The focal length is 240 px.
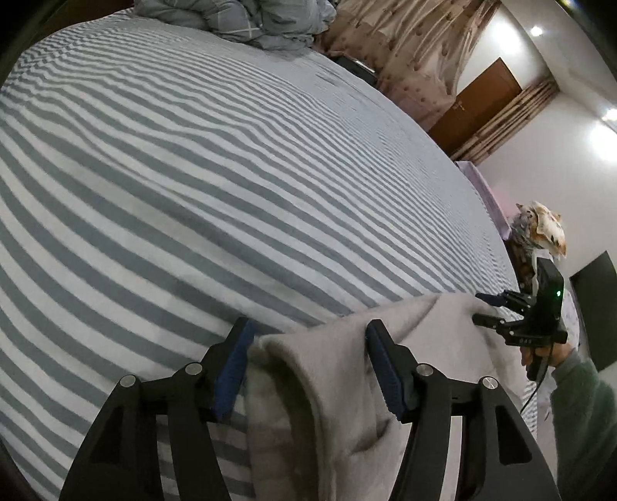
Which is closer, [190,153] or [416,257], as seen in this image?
[190,153]

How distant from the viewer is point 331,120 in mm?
253

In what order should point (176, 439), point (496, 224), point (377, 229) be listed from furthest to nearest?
point (496, 224) → point (377, 229) → point (176, 439)

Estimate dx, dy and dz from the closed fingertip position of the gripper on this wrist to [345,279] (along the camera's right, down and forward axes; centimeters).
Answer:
(2.2, -2.2, 0.7)

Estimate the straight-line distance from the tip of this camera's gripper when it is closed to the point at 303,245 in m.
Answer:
0.042

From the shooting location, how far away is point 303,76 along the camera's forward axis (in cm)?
31.4

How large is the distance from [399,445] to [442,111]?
355.7 centimetres

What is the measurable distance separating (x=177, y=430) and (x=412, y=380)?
7.6 cm

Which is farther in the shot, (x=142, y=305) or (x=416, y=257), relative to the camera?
(x=416, y=257)

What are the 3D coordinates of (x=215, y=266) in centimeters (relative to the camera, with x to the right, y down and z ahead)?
(-4.1, 0.4, 9.7)

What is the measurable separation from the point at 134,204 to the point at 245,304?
2.80 inches

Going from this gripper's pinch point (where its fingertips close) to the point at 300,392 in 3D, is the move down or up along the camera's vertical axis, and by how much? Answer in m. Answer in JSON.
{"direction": "down", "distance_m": 0.024}

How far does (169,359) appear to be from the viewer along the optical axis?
69 millimetres

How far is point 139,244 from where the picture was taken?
8.1cm

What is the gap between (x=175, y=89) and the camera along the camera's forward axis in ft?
0.440

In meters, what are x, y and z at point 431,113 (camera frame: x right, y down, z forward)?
(1.661, -1.964, 2.418)

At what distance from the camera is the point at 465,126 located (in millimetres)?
2458

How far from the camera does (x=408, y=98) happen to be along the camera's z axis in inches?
91.41

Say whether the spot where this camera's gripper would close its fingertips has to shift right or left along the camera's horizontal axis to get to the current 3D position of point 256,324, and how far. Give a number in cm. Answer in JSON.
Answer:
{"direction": "left", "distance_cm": 2.2}

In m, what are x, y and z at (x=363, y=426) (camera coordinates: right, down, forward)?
(0.027, 0.083, 0.093)

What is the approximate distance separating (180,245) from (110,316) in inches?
1.73

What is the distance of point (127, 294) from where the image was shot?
2.76 inches

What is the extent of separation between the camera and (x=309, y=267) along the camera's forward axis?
0.416 ft

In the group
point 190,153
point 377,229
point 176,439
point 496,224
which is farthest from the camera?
point 496,224

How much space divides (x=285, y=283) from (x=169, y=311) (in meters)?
0.056

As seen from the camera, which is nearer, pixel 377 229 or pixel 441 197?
pixel 377 229

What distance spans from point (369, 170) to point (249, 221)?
0.170 meters
